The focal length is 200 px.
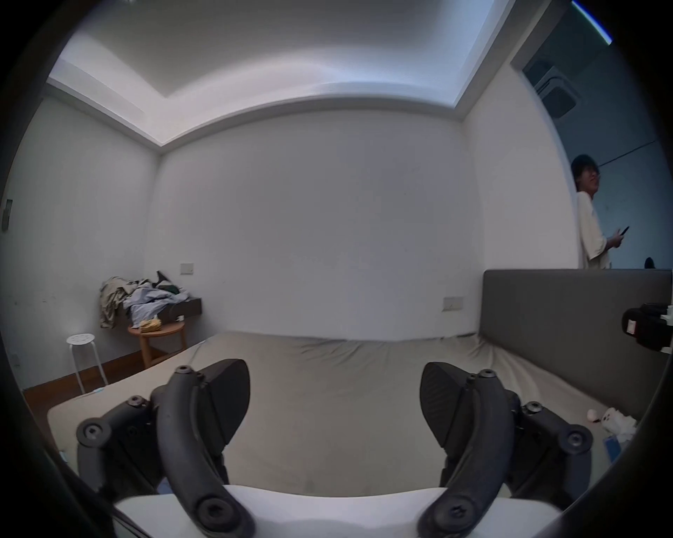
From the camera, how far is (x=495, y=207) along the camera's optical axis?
1.092m

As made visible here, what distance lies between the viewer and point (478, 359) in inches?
34.28

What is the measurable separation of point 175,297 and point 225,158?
125.9cm

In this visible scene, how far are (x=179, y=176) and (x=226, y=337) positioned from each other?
1678mm

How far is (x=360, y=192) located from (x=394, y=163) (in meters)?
0.363

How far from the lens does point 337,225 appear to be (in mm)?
1359

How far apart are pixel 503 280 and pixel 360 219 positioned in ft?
3.462

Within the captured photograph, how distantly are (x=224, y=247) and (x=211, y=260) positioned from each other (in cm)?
16.3

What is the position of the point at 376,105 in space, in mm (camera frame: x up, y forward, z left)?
(1379, 1284, -333)

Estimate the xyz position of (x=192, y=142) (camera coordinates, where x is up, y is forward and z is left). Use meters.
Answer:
(1.368, 1.469, 1.535)

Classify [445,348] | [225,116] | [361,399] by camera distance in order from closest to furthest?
[361,399], [445,348], [225,116]

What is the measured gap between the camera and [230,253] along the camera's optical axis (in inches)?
56.04

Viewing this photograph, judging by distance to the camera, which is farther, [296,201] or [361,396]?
[296,201]

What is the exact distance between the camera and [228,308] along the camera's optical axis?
1.423 m

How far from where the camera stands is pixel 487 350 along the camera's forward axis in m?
0.954

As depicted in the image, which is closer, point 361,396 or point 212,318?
point 361,396

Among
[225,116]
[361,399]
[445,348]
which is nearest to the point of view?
[361,399]

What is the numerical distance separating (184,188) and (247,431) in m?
2.033

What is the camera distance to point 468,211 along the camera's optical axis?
1277 mm

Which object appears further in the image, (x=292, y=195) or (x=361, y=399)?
(x=292, y=195)

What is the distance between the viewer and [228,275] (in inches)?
56.04

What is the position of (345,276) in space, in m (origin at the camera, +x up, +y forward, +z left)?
(-0.041, 1.353, -0.058)

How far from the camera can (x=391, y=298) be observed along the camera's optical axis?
132.7 centimetres
